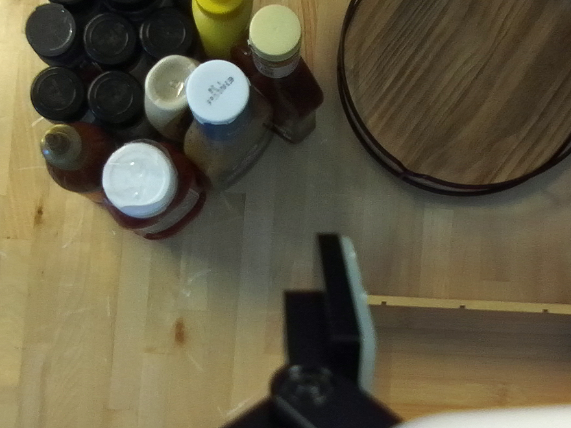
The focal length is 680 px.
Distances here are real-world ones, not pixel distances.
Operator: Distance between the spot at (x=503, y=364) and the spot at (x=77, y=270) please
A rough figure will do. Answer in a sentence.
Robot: The spot at (x=503, y=364) and the spot at (x=77, y=270) sit about 41 centimetres from each other.
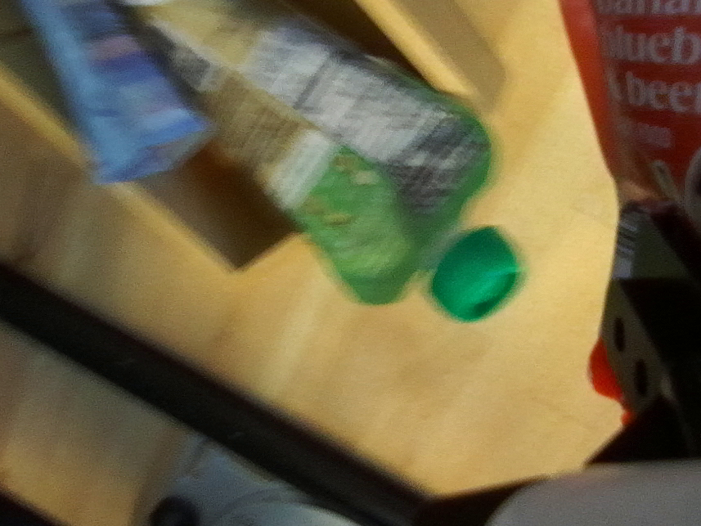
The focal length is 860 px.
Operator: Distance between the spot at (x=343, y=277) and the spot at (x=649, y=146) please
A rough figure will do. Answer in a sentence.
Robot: The spot at (x=343, y=277) and the spot at (x=649, y=146) sit about 18 centimetres from each other.
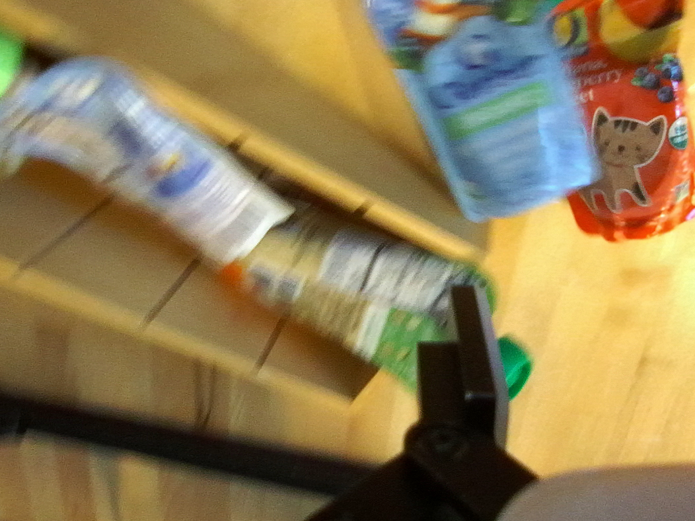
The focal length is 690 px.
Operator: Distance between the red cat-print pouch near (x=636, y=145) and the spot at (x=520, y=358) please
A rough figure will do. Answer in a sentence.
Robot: The red cat-print pouch near (x=636, y=145) and the spot at (x=520, y=358) sit about 11 centimetres from each other.
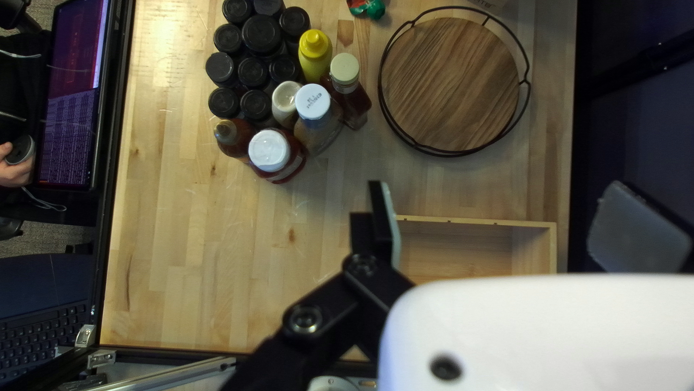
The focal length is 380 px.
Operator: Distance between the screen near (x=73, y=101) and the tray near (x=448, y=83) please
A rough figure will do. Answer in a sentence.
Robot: The screen near (x=73, y=101) and the tray near (x=448, y=83) sit about 66 centimetres from each other.
